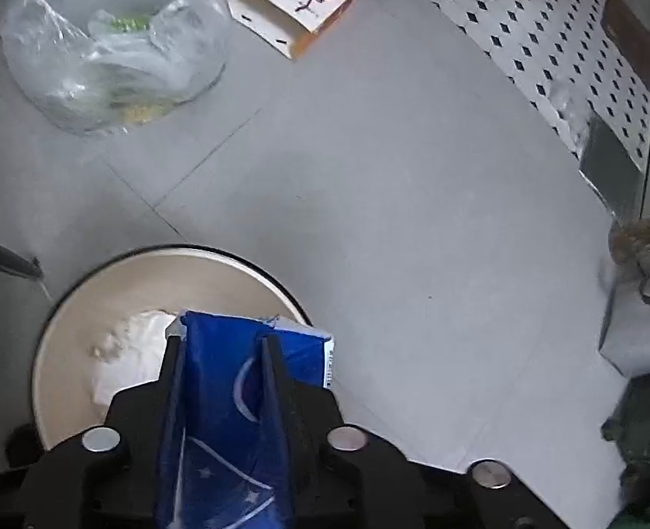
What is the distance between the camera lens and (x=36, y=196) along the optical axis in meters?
0.69

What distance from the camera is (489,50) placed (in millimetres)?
1213

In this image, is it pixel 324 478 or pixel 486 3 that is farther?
pixel 486 3

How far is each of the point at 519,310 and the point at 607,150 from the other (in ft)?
2.39

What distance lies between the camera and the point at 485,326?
100.3 centimetres

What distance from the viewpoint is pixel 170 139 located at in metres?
0.81

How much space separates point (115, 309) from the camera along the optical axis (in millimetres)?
456

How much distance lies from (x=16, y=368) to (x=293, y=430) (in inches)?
29.03

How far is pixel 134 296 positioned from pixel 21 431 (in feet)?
1.25

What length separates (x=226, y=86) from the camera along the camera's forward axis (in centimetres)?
87.1

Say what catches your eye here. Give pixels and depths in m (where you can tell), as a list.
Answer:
- blue wrapper (233, 447): 0.111 m
- clear plastic bag (113, 60)
- round trash bin (67, 323): 0.347 m

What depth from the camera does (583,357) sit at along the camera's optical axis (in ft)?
3.67

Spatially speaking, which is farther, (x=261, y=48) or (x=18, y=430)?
(x=261, y=48)

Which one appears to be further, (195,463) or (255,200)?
(255,200)

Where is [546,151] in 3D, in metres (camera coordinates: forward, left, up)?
(1.208, -0.633, 0.294)

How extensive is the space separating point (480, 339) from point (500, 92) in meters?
0.66

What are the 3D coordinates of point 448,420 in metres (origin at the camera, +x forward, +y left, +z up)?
(0.928, -0.264, -0.319)

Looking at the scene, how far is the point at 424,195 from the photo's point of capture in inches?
39.41
